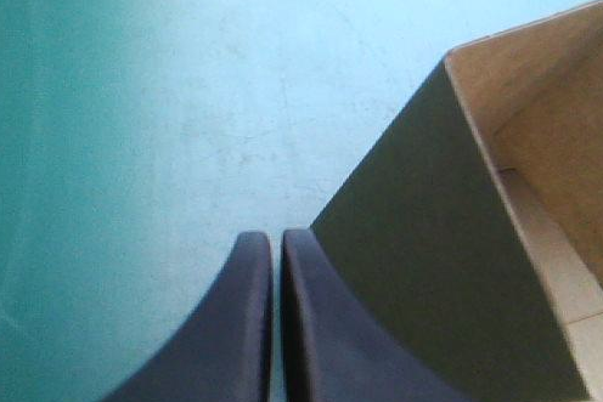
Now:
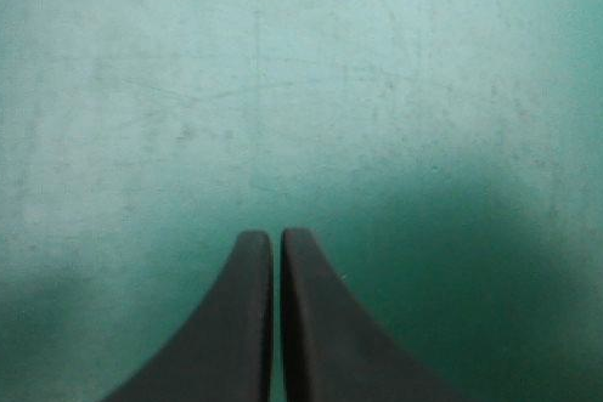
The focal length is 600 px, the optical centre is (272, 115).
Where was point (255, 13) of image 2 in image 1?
[281, 80]
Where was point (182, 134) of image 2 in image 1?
[242, 159]
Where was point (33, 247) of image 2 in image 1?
[159, 232]
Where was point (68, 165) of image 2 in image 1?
[174, 185]
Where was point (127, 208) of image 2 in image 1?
[212, 206]
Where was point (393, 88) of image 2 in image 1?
[392, 111]
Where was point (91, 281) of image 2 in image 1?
[196, 250]
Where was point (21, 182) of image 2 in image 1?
[148, 197]
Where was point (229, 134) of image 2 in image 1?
[273, 156]
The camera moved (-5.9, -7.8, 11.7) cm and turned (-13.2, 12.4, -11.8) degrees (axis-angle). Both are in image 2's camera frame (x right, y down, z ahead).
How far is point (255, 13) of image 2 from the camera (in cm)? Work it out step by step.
In image 1: (281, 80)
Lens distortion: small
Corrected for the turn = (281, 80) rotated by (13.2, -12.4, 11.8) degrees = (170, -76)
Parallax in y = -76 - 13 = -89 px
Pixels from centre = -76 - 115 = -191 px
Depth = (focal length × move down - pixels from centre × move ahead) / parallax = (600 × (-7.8) - (-191) × 11.7) / (-89) = (-4680 - (-2234.7)) / (-89) = -2445.3 / (-89) = 27.5 cm
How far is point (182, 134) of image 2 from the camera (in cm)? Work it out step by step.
In image 1: (242, 159)
Lens distortion: small
Corrected for the turn = (242, 159) rotated by (13.2, -12.4, 11.8) degrees = (113, -2)
Parallax in y = -2 - 134 = -136 px
Pixels from centre = -2 - 115 = -117 px
Depth = (focal length × move down - pixels from centre × move ahead) / parallax = (600 × (-7.8) - (-117) × 11.7) / (-136) = (-4680 - (-1368.9)) / (-136) = -3311.1 / (-136) = 24.3 cm
